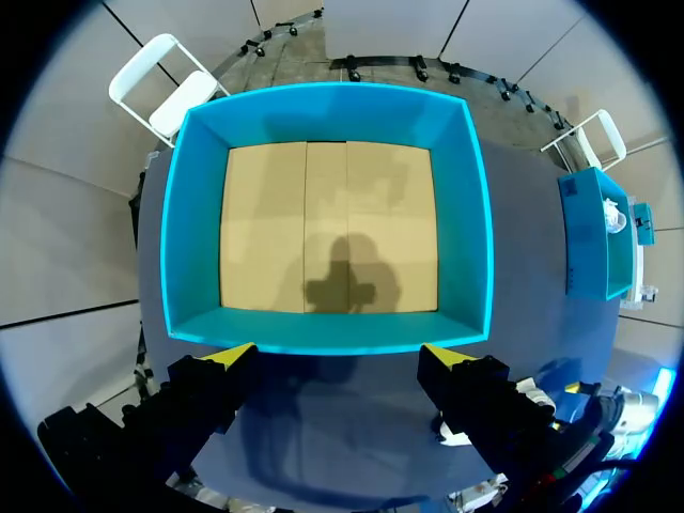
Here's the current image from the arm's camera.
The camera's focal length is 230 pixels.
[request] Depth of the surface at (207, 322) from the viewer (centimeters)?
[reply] 25.3 centimeters
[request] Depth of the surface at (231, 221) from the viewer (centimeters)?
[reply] 33.9 centimeters
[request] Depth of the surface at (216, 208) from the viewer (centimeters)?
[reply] 32.5 centimeters
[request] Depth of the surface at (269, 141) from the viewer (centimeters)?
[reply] 33.0 centimeters
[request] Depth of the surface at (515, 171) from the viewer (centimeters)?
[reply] 34.7 centimeters
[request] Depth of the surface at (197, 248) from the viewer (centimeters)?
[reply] 27.3 centimeters
